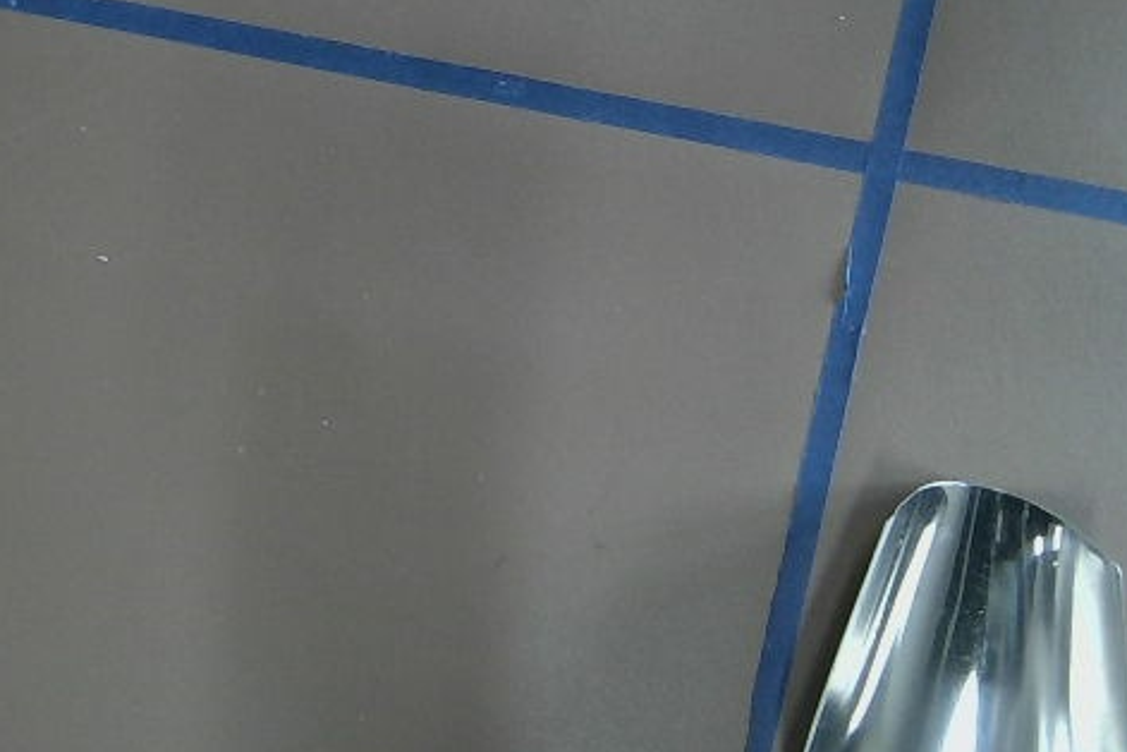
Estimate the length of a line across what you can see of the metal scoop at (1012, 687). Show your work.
Actual size: about 8.9 cm
Edges: (824, 687), (1125, 687)
Apparent size = 1125 - 824 = 301 px
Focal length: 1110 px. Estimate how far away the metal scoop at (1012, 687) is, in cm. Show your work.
Distance from the camera = focal length * actual size / apparent size = 1110 * 8.9 / 301 = 32.8 cm
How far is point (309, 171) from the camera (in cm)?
35.8
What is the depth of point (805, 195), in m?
0.347
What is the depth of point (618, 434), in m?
0.353
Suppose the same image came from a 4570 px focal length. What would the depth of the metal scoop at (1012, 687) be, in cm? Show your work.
Distance from the camera = focal length * actual size / apparent size = 4570 * 8.9 / 301 = 135.1 cm
